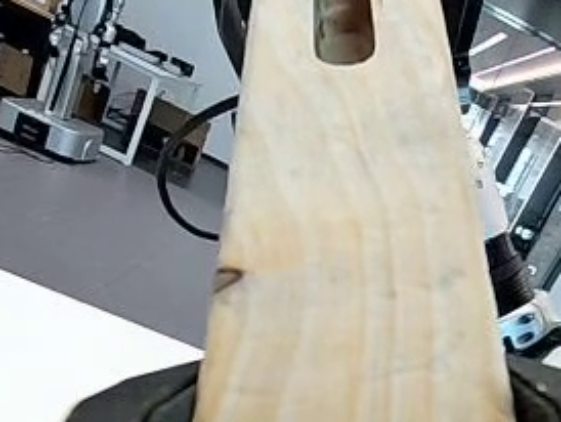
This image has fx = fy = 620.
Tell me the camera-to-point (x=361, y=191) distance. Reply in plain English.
9.7cm or so.
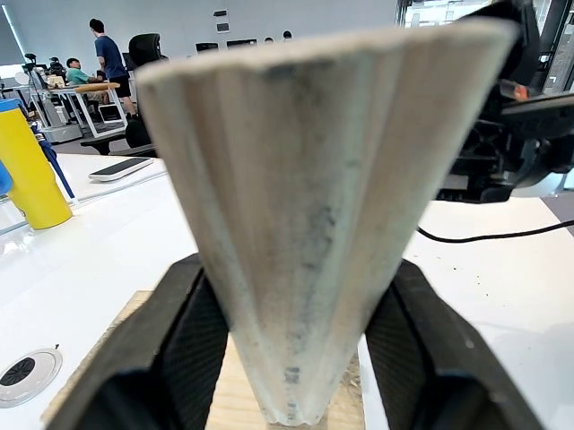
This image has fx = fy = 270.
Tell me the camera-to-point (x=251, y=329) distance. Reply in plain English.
7.6cm or so.
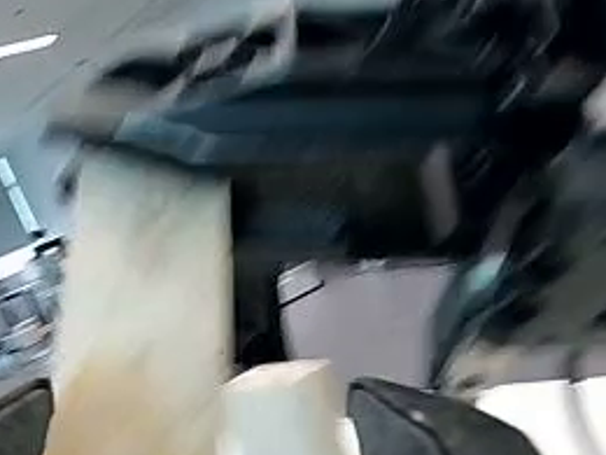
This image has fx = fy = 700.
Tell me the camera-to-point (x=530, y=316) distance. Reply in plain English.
13.4cm or so.
